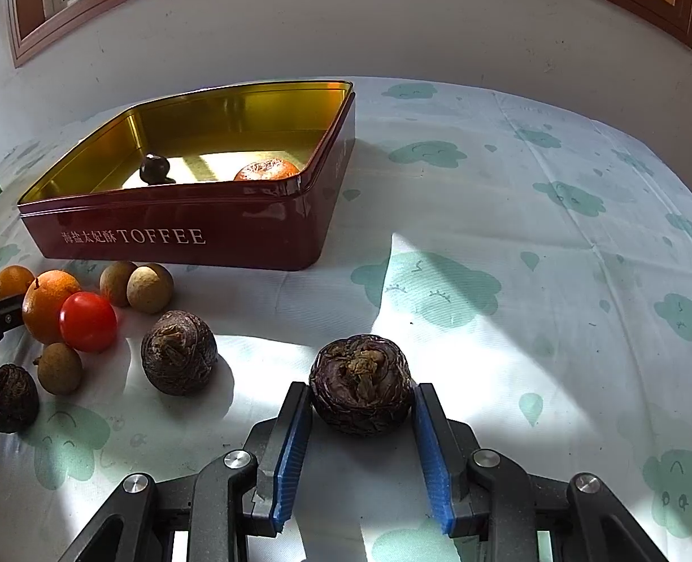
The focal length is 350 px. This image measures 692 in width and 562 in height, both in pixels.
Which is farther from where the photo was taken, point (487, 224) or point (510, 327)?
point (487, 224)

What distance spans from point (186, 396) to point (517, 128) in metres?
0.381

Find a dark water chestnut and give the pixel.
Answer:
(361, 384)

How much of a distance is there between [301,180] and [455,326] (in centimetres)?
9.2

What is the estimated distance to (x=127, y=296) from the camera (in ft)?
0.488

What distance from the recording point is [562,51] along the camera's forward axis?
408mm

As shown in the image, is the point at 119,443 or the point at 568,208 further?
the point at 568,208

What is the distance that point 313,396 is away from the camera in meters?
0.109

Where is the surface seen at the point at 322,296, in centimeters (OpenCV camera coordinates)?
(-1.1, 0.7, 16.2)

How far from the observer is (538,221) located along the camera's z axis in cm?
20.2

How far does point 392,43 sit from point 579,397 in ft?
1.867

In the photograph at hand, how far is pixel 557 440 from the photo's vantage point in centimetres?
10.7

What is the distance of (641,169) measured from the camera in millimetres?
288

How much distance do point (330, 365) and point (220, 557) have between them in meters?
0.073

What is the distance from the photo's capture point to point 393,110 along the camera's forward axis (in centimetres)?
33.5

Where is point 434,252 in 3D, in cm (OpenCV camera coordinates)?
(4.7, -1.5, 18.0)

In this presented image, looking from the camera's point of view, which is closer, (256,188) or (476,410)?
(476,410)

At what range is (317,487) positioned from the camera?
10.3cm
